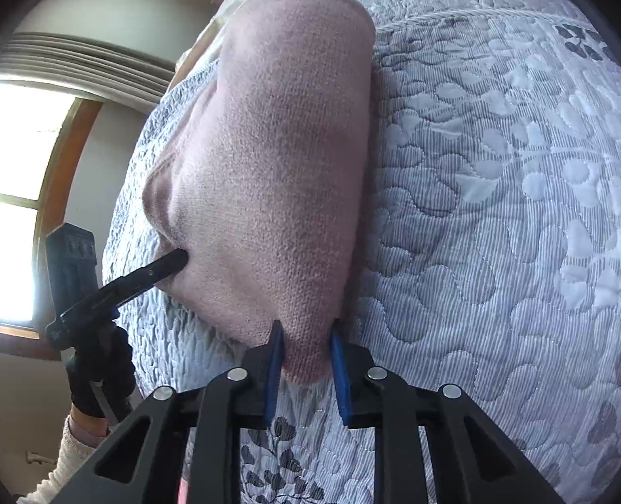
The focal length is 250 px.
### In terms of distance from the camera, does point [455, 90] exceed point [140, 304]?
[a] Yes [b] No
b

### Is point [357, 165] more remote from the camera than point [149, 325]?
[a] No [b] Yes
a

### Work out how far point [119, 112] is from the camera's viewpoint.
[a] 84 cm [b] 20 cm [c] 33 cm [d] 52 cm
a

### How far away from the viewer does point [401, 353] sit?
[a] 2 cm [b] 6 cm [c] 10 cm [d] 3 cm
c

